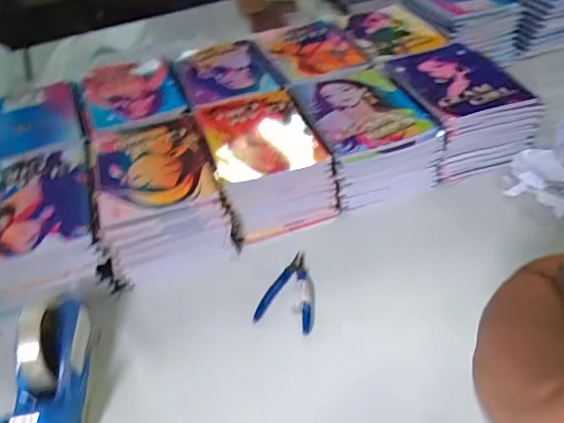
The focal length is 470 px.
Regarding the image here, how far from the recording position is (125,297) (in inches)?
24.23

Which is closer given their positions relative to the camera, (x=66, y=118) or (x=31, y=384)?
(x=31, y=384)

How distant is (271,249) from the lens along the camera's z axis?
656 millimetres

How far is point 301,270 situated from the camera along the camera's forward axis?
0.627 meters

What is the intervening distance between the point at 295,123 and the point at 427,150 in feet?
0.618

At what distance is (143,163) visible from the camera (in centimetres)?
62.5

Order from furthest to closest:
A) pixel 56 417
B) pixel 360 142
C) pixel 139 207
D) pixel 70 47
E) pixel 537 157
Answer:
pixel 70 47, pixel 537 157, pixel 360 142, pixel 139 207, pixel 56 417

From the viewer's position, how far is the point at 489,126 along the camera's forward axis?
0.695 m

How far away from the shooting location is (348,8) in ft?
4.222

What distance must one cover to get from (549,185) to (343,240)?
30.3 centimetres

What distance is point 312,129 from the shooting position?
2.248 feet

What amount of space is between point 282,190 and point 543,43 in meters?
0.714

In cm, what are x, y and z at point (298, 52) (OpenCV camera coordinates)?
(2.9, -28.7, 84.8)

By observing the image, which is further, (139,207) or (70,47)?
(70,47)

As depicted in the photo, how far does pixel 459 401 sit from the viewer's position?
50.0 centimetres

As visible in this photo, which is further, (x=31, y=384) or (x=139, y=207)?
(x=139, y=207)

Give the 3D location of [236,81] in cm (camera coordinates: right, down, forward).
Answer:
(-7.8, -22.2, 79.8)

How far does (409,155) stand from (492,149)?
15.8cm

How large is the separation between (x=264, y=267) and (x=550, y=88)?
82.3 cm

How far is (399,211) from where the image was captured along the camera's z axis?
0.703 metres

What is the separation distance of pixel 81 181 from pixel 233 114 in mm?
246

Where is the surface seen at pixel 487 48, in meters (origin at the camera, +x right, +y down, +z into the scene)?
(0.407, -0.324, 0.946)

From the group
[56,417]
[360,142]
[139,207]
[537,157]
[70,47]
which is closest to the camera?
[56,417]
